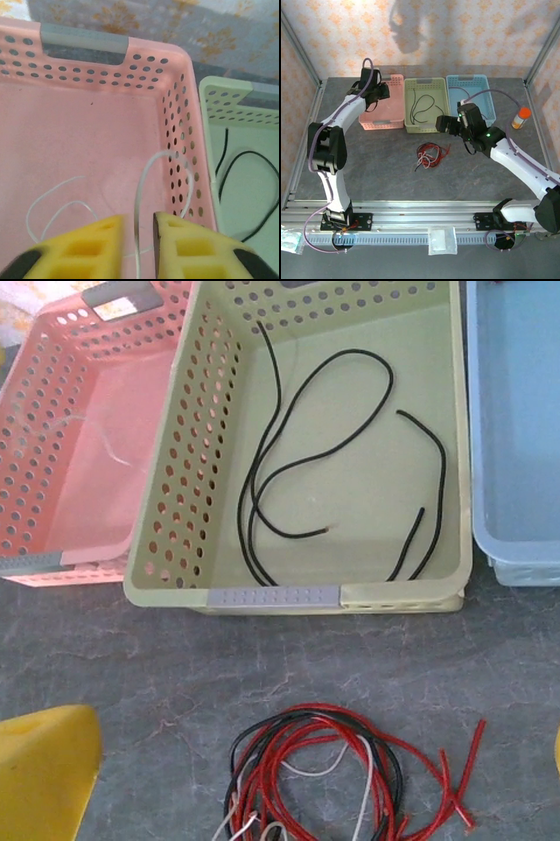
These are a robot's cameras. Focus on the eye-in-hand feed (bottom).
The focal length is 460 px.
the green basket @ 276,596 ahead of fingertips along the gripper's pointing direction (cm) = 14.1
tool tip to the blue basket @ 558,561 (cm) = 15.0
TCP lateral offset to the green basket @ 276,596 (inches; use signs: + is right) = -1.1
